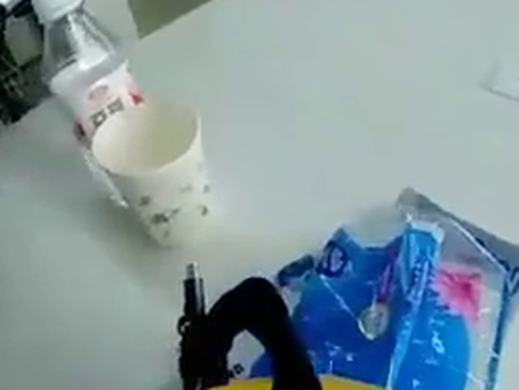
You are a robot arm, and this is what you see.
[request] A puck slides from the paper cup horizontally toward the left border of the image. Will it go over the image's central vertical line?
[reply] No
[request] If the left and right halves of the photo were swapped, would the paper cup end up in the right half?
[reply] Yes
